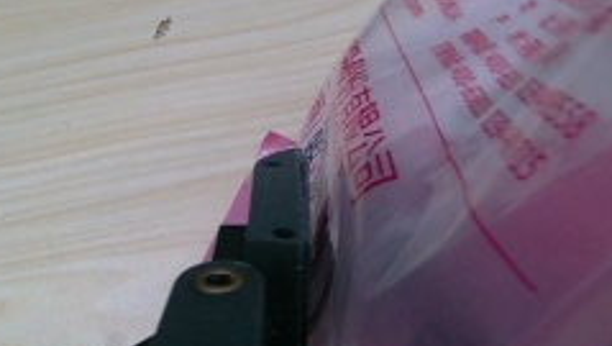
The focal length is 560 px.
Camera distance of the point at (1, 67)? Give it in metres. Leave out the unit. 0.243
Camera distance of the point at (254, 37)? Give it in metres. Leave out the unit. 0.245
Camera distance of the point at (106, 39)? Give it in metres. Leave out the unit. 0.251
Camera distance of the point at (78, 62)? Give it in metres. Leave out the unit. 0.242
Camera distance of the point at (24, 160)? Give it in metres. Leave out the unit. 0.209
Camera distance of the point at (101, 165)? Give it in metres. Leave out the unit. 0.205
